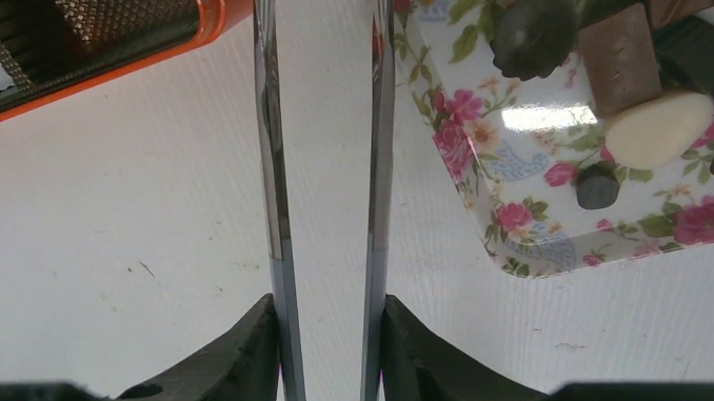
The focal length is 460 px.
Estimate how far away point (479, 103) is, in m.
0.199
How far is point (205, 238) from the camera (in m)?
0.298
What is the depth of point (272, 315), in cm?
11.9
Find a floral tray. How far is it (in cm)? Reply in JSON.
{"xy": [516, 129], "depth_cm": 20.2}
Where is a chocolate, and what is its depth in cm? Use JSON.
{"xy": [615, 40], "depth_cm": 15.8}
